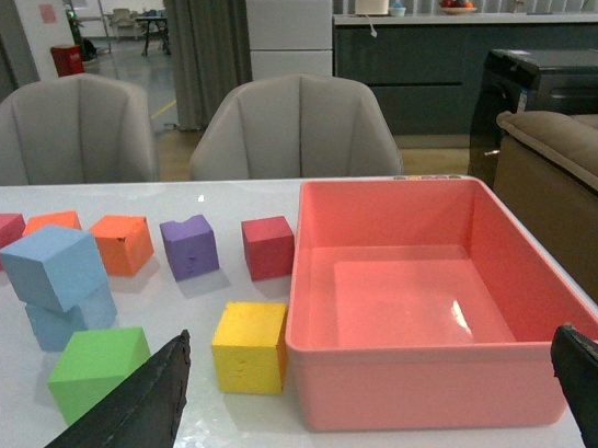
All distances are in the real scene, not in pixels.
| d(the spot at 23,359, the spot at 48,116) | 31 inches |
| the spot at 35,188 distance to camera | 36 inches |
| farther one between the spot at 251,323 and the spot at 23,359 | the spot at 23,359 |
